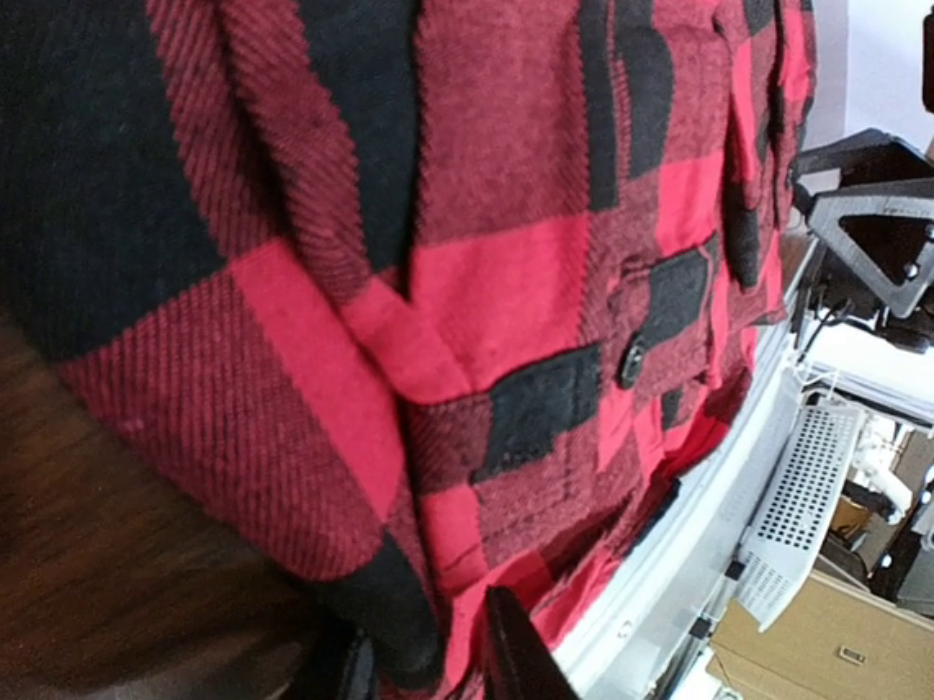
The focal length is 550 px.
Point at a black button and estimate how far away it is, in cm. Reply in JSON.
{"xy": [630, 368], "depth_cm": 11.2}
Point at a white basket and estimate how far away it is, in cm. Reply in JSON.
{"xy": [794, 516], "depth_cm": 60.6}
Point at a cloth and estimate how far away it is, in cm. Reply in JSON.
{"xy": [386, 216], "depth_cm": 6.3}
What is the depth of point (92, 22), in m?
0.036
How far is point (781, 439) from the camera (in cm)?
61.0
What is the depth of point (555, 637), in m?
0.135
